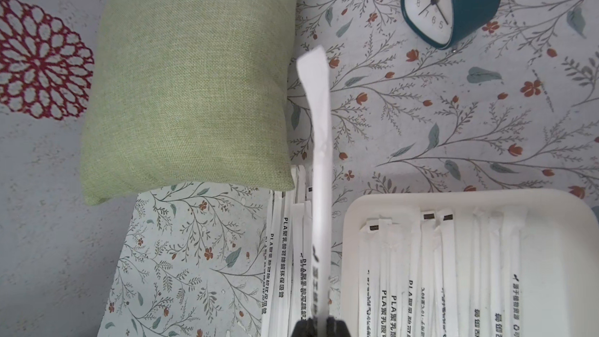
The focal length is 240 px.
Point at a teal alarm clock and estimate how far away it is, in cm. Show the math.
Pixel: (443, 12)
Endpoints: (404, 17), (492, 17)
Size in the image = 492 − 404 = 88 px
Actual size ≈ 9.4 cm
Depth = focal length × actual size / size in the image = 240 × 9.4 / 88 = 25.6 cm
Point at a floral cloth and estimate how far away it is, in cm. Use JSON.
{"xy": [537, 106], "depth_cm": 23.4}
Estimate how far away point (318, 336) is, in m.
0.09
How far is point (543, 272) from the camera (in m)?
0.20
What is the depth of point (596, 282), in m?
0.18
